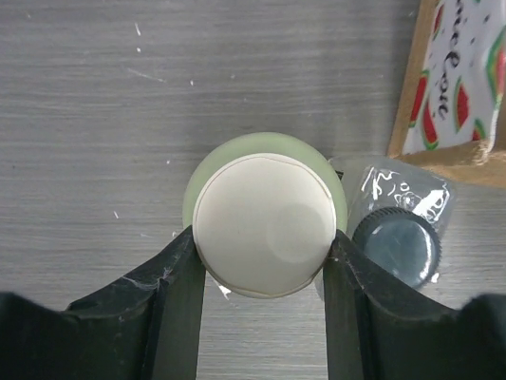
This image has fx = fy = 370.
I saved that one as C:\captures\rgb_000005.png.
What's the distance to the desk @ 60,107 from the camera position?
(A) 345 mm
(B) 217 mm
A
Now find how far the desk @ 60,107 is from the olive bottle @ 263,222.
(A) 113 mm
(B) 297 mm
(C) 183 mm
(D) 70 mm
B
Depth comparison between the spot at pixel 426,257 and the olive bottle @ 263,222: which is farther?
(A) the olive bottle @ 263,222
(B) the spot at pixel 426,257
B
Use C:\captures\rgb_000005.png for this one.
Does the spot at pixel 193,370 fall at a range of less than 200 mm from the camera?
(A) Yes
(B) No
A
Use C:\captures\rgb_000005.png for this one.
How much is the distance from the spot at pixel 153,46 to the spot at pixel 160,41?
7 mm.
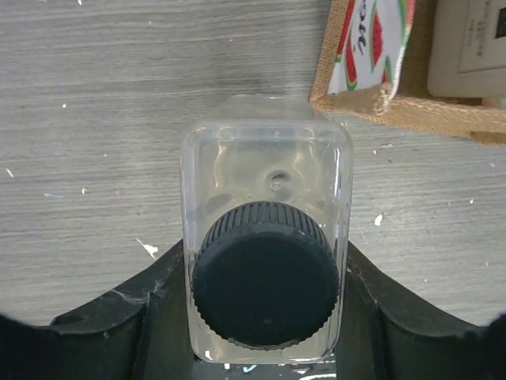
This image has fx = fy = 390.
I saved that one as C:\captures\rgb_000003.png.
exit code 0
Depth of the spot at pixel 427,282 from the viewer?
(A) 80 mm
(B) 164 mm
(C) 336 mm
C
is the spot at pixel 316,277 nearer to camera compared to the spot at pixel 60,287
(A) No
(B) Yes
B
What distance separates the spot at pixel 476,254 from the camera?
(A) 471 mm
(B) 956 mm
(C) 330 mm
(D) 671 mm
C
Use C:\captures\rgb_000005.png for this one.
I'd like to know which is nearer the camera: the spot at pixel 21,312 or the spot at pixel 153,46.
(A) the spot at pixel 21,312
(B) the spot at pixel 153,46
A
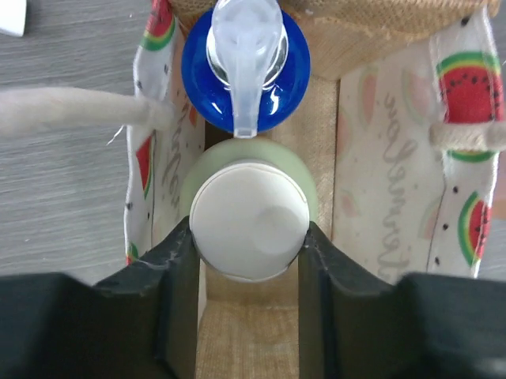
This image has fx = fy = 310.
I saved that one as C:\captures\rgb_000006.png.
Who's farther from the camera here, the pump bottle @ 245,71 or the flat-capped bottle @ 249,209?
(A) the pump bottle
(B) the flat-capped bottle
B
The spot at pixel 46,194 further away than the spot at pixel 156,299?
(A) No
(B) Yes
B
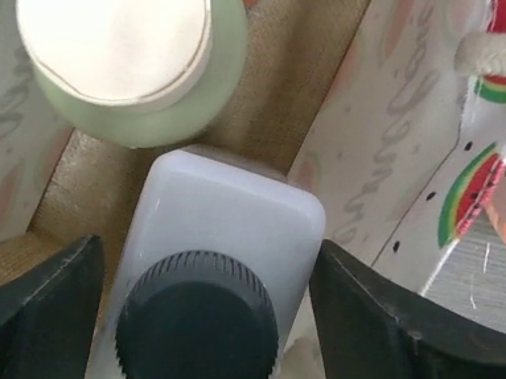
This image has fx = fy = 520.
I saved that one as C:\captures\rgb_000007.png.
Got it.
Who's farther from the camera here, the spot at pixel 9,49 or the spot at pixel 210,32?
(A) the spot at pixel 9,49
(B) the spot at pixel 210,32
A
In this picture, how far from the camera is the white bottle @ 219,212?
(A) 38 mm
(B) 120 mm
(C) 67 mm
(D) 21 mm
B
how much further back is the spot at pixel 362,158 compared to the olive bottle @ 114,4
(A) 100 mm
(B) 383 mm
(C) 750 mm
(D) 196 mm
A
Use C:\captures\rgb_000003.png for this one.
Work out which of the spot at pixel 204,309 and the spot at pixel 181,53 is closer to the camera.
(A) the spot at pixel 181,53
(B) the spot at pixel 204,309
B
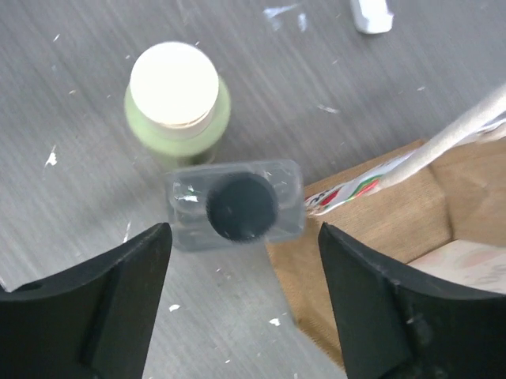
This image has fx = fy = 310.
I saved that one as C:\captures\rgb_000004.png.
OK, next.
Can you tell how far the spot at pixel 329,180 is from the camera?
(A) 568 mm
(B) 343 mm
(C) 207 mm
B
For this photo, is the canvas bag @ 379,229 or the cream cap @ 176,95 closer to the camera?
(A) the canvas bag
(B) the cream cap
B
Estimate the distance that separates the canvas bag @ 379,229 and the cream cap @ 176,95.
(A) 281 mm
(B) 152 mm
A
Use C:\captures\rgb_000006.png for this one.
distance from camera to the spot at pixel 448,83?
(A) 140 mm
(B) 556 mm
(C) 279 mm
A
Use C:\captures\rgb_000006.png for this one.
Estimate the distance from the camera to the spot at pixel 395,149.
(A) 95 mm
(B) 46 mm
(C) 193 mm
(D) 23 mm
C
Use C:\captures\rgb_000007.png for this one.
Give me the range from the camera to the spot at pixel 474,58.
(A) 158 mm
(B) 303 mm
A
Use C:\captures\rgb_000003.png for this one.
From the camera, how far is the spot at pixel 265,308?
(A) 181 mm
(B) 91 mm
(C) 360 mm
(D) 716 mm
B
